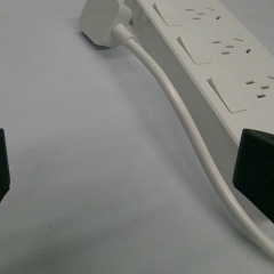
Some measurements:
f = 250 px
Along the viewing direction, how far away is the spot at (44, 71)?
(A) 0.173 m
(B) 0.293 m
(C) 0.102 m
A

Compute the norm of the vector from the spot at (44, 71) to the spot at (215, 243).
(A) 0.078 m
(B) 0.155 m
B

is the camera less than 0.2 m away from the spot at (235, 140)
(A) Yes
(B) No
A

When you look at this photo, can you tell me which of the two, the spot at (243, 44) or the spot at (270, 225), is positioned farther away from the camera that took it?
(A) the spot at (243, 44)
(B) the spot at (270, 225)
A

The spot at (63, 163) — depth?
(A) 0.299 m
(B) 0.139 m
B

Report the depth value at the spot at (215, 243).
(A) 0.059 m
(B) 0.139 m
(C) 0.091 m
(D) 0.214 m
B

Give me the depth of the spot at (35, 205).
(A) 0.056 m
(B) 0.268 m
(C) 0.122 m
C

